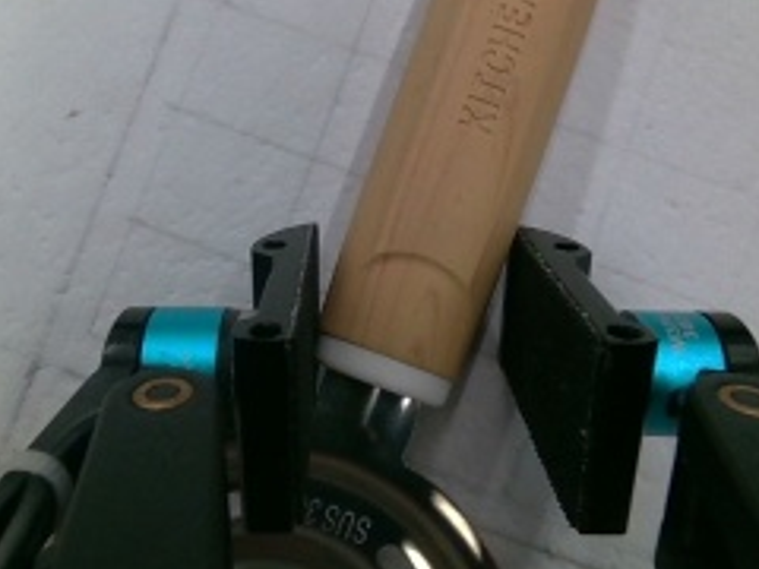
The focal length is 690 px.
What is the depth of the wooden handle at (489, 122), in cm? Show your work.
Real size ≈ 2.2 cm
Endpoints: (398, 90), (544, 142)
Size in the image = √((544 − 398)² + (142 − 90)²) = 155 px
Depth = focal length × real size ÷ size in the image = 690 × 2.2 ÷ 155 = 9.8 cm
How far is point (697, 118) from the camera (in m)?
0.112
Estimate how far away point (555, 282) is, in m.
0.078
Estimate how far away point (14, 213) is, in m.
0.111
